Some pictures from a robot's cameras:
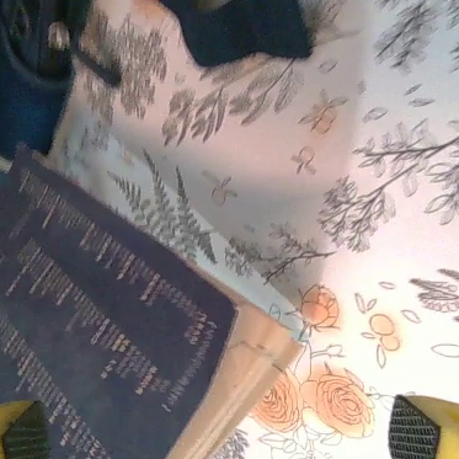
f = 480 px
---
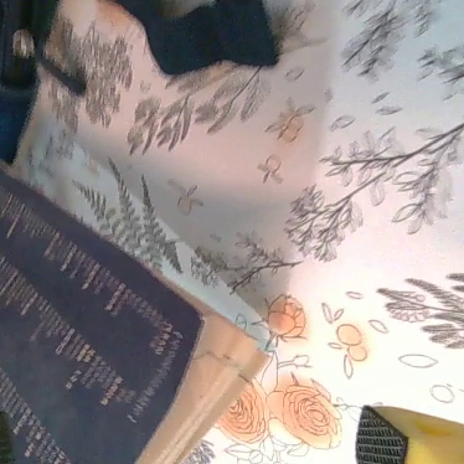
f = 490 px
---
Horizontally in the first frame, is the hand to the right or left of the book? right
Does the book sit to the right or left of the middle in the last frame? left
